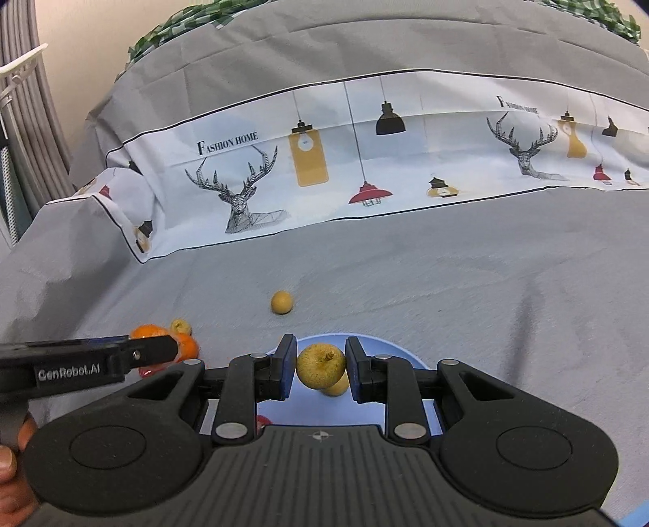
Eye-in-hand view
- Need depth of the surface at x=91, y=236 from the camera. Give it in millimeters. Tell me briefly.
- 407 millimeters or so.
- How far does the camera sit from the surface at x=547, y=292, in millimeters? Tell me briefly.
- 299 millimeters or so.
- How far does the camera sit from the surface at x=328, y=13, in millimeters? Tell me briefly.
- Roughly 438 millimeters.
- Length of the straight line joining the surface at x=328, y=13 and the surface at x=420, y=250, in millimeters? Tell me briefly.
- They're about 494 millimeters apart.
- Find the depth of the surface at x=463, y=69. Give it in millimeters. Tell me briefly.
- It's 458 millimeters away.
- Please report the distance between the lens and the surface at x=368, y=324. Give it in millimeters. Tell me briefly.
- 330 millimeters.
